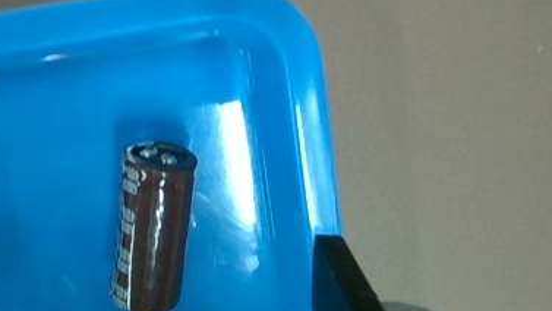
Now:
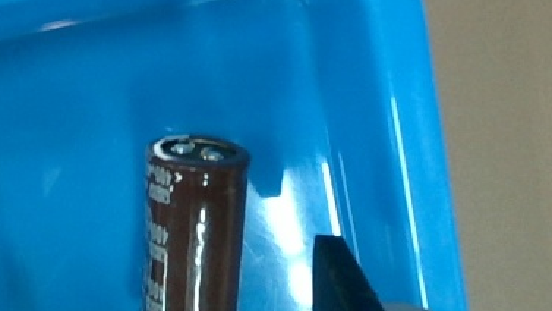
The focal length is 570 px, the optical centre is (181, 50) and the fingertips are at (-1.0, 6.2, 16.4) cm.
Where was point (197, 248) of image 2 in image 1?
[156, 226]
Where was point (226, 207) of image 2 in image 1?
[177, 198]
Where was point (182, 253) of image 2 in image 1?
[144, 229]
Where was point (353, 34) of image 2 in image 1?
[274, 79]
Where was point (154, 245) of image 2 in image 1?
[125, 223]
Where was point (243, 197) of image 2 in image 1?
[190, 190]
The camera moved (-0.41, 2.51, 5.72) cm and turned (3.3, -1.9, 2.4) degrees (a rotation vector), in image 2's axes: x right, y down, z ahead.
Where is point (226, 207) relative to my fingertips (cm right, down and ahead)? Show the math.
Match in image 1: (177, 198)
Lens distortion: small
Corrected for the turn = (177, 198) rotated by (-3.3, 1.9, -2.4) degrees = (203, 233)
Parallax in y = 233 - 207 = 26 px
Pixels from centre = 233 - 50 = 183 px
Depth = (focal length * move down - pixels from centre * move ahead) / parallax = (570 * 2.51 - 183 * 5.72) / 26 = (1430.7 - 1046.76) / 26 = 383.94 / 26 = 14.8 cm
Right of the camera = (x - centre x) * depth / focal length = (226 - 181) * 14.8 / 570 = 1.2 cm
Down from the camera = (y - centre y) * depth / focal length = (207 - 50) * 14.8 / 570 = 4.1 cm
From the fingertips = (right, down, depth) - fingertips = (1.2, 4.1, 14.8) - (-1.0, 6.2, 16.4) = (2.2, -2.1, -1.6) cm
Between the fingers? no
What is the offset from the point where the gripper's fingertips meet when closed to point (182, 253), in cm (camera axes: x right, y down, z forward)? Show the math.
Match in image 1: (144, 229)
Lens distortion: small, but there's too little parallax to triangulate reliably
Depth by eye ~ 15.2 cm
Right of the camera = (x - centre x) * depth / focal length = (182 - 181) * 15.2 / 570 = 0.0 cm
Down from the camera = (y - centre y) * depth / focal length = (253 - 50) * 15.2 / 570 = 5.4 cm
From the fingertips = (right, down, depth) - fingertips = (0.0, 5.4, 15.2) - (-1.0, 6.2, 16.4) = (1.0, -0.8, -1.2) cm
Between the fingers? yes
